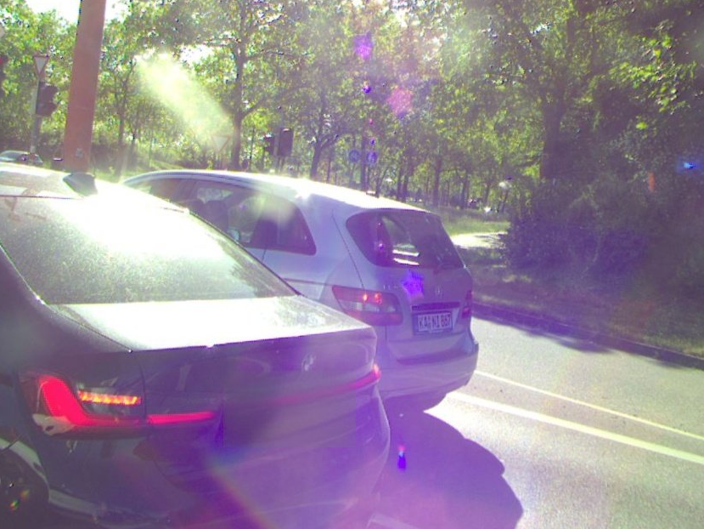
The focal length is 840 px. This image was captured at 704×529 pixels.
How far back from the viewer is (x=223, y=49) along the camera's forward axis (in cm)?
3930

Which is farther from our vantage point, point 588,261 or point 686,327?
point 588,261

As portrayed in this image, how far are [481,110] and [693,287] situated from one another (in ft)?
48.8

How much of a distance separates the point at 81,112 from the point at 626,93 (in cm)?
6809

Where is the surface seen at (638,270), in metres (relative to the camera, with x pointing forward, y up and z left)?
(15.28, -0.11, -5.26)

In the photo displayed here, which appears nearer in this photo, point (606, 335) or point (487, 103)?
point (606, 335)

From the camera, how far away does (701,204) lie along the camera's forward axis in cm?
1715

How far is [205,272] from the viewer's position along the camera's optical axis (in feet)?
10.7

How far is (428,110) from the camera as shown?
99.6ft

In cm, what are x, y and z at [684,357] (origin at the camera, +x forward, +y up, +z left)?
(1109, -117, -441)

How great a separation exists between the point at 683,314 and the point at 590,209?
3.64m

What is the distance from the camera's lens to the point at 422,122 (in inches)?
1195

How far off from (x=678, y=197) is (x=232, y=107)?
75.1ft

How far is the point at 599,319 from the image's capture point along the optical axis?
1301 cm

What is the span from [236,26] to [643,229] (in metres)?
22.4

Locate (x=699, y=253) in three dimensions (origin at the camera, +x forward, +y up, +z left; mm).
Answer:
(14764, 187, -6179)

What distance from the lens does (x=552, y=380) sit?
343 inches

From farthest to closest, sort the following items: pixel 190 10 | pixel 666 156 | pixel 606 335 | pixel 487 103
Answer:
pixel 190 10 → pixel 487 103 → pixel 666 156 → pixel 606 335

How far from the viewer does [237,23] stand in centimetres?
3256

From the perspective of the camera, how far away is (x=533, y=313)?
43.3ft

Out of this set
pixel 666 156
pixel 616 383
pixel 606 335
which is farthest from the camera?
pixel 666 156

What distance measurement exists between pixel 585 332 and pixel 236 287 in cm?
978

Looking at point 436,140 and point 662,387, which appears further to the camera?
point 436,140
